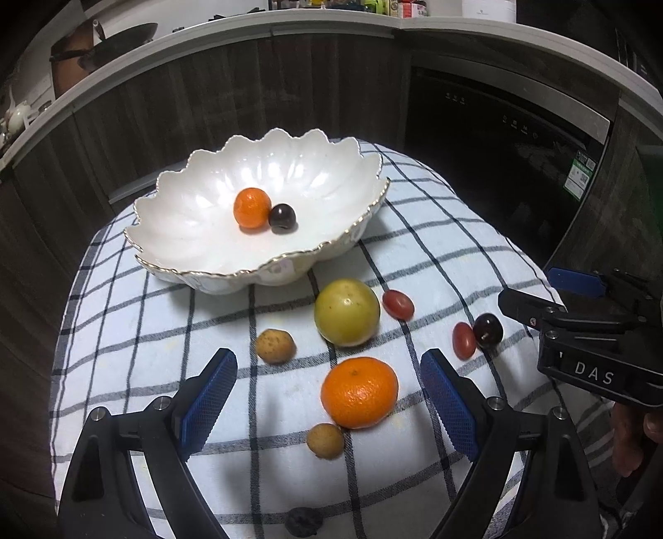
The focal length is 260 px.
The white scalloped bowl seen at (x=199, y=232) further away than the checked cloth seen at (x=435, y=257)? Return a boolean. True
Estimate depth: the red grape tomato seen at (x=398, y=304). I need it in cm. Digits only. 19.4
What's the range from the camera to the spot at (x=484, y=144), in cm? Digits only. 45.0
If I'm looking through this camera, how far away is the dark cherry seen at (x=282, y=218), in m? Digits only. 0.252
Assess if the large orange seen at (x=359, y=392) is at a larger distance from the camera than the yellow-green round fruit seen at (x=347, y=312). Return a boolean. False
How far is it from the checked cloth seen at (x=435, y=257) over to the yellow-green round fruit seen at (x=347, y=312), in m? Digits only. 0.130
